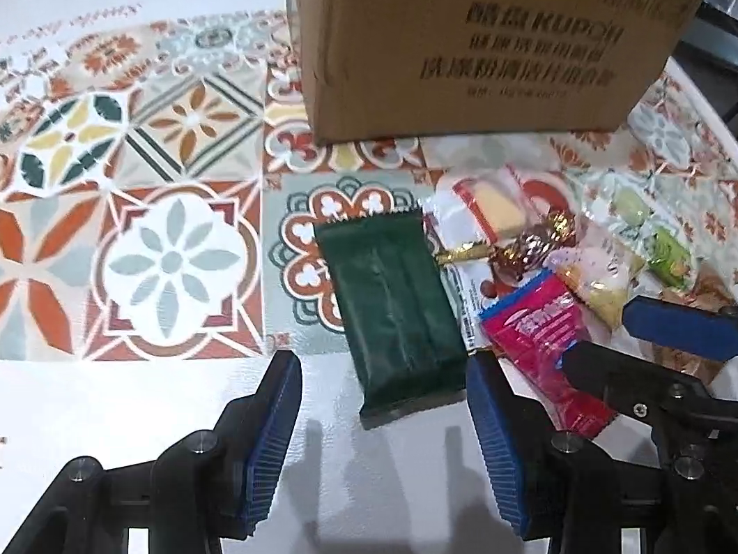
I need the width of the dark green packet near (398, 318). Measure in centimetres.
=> 4.6 centimetres
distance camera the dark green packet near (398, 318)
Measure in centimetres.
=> 17.6 centimetres
